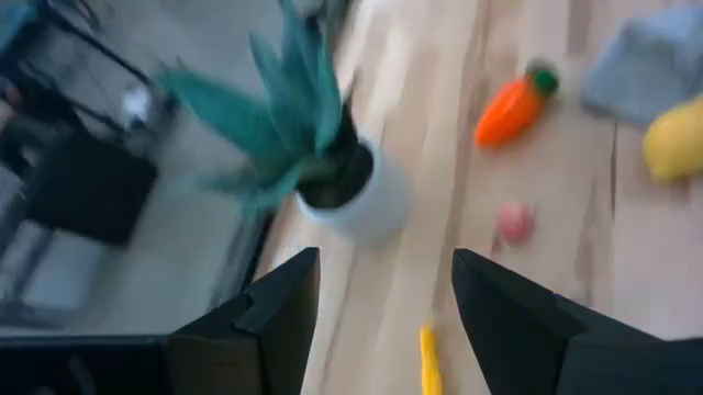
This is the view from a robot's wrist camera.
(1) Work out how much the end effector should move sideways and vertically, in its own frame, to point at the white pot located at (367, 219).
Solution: 0.002 m to the right / 0.081 m down
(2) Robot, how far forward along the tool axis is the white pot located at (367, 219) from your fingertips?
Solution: 0.224 m
